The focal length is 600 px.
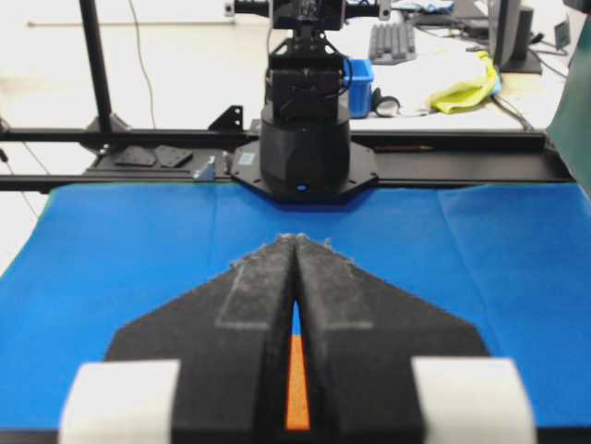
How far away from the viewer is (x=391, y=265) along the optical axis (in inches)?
25.37

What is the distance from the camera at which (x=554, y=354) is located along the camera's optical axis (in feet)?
1.726

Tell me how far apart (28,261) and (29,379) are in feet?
0.610

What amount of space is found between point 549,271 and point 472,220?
0.118 m

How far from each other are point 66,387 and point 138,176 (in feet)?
1.262

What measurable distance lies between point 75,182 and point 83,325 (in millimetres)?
304

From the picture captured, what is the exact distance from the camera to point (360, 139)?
875mm

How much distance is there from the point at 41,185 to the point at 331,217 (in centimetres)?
39.7

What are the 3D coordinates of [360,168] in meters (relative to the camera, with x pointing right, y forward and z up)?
(0.091, 0.792, 0.081)

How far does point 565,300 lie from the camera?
588mm

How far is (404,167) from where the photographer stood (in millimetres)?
825

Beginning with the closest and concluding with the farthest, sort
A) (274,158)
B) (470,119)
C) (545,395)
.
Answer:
(545,395) → (274,158) → (470,119)

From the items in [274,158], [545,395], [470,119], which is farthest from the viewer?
[470,119]

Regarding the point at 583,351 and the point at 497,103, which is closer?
the point at 583,351

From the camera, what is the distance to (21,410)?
1.565 ft

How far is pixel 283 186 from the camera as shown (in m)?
0.757

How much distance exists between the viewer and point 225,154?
872 millimetres

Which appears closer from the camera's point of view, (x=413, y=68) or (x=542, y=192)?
(x=542, y=192)

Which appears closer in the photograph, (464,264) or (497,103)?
(464,264)

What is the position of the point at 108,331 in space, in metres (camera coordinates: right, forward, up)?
(-0.170, 0.555, -0.093)

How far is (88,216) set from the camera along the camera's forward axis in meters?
0.730

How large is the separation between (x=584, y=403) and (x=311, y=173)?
15.61 inches

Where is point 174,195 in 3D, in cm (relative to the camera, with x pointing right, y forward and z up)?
(-15.1, 77.5, 4.5)
